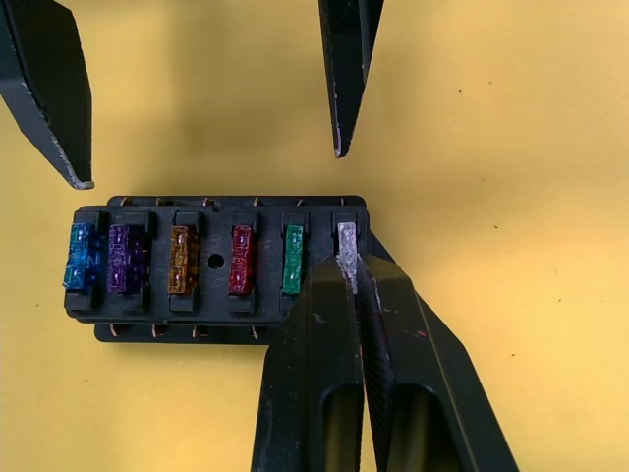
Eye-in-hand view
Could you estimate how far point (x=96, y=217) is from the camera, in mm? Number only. 121
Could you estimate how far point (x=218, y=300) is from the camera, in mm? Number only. 121
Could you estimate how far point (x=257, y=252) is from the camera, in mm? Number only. 123
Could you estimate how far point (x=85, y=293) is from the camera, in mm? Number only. 118
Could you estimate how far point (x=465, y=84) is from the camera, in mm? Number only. 147
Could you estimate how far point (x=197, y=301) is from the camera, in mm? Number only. 120
